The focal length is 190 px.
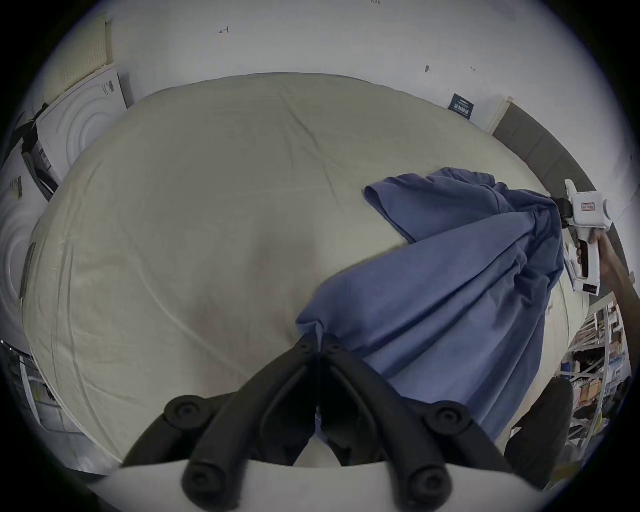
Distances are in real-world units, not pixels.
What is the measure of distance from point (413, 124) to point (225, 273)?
0.471 meters

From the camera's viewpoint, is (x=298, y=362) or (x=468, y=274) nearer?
(x=298, y=362)

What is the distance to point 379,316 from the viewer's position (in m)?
0.132

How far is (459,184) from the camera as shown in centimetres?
19.6

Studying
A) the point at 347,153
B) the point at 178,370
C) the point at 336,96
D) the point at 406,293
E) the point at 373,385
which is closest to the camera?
the point at 373,385

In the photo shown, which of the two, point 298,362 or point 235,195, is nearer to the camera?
point 298,362

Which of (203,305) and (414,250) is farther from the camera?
(414,250)

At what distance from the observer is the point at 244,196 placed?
0.163 m

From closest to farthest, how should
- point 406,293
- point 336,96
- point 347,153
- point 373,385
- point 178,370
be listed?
point 373,385, point 178,370, point 406,293, point 347,153, point 336,96

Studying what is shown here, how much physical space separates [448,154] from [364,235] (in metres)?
0.307

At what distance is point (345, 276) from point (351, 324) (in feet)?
0.117

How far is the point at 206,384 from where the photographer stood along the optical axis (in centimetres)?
9.3

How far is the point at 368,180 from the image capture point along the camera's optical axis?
0.193m

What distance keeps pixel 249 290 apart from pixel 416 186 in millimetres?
206

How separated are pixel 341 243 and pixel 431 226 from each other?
0.110 metres

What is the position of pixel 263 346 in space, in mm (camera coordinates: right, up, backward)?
(-37, -59, -112)

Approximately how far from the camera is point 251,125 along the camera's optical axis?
9.09 inches

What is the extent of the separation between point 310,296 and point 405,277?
0.078 m

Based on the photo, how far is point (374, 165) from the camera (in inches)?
8.21

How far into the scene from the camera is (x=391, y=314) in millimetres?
134

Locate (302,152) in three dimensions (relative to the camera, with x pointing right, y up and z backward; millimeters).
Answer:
(-21, 125, -204)

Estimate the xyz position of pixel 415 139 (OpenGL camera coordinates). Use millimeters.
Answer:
(177, 217, -279)

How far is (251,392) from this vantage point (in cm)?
5.5
